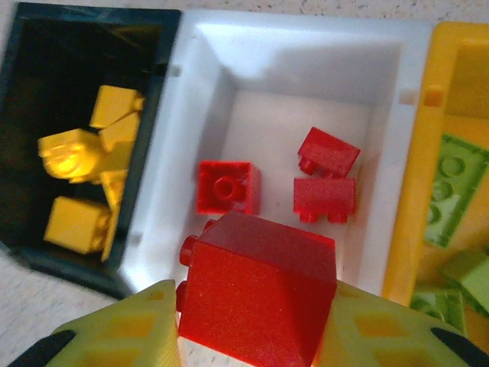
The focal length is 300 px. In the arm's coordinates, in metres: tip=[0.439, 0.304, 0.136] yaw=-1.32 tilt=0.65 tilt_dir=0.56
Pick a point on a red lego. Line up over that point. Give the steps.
Red lego: at (255, 296)
Going straight down, the gripper lands at: (250, 297)
Offset right in the picture ≈ 0.005 m
Offset up in the picture ≈ 0.003 m
Picture right, in the arm's axes = (cos(yaw), sin(yaw)) = (cos(-1.32), sin(-1.32)) = (0.248, -0.969)
Picture up, in the arm's axes = (-sin(yaw), cos(yaw)) = (0.969, 0.248)
Move = offset right × picture right + offset up × picture up = 0.005 × (0.248, -0.969) + 0.003 × (0.969, 0.248) = (0.004, -0.004) m
New position = tip + move = (0.439, 0.304) + (0.004, -0.004) = (0.443, 0.300) m
Length of the move = √(0.004² + (-0.004)²) = 0.006 m
Already lined up (within 0.02 m)? 0.006 < 0.02, so yes
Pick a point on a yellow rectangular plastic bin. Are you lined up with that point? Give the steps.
Yellow rectangular plastic bin: at (454, 101)
Going straight down, the gripper lands at: (250, 297)
Offset right in the picture ≈ 0.100 m
Offset up in the picture ≈ 0.092 m
Picture right, in the arm's axes = (cos(yaw), sin(yaw)) = (cos(-1.32), sin(-1.32)) = (0.248, -0.969)
Picture up, in the arm's axes = (-sin(yaw), cos(yaw)) = (0.969, 0.248)
Move = offset right × picture right + offset up × picture up = 0.100 × (0.248, -0.969) + 0.092 × (0.969, 0.248) = (0.114, -0.074) m
New position = tip + move = (0.439, 0.304) + (0.114, -0.074) = (0.553, 0.230) m
Length of the move = √(0.114² + (-0.074)²) = 0.136 m
Lined up (within 0.02 m)? 0.136 ≥ 0.02, so no
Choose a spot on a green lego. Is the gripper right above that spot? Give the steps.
Green lego: at (462, 160)
Going straight down, the gripper lands at: (250, 297)
Offset right in the picture ≈ 0.106 m
Offset up in the picture ≈ 0.061 m
Picture right, in the arm's axes = (cos(yaw), sin(yaw)) = (cos(-1.32), sin(-1.32)) = (0.248, -0.969)
Picture up, in the arm's axes = (-sin(yaw), cos(yaw)) = (0.969, 0.248)
Move = offset right × picture right + offset up × picture up = 0.106 × (0.248, -0.969) + 0.061 × (0.969, 0.248) = (0.085, -0.088) m
New position = tip + move = (0.439, 0.304) + (0.085, -0.088) = (0.524, 0.216) m
Length of the move = √(0.085² + (-0.088)²) = 0.122 m
Lined up (within 0.02 m)? 0.122 ≥ 0.02, so no
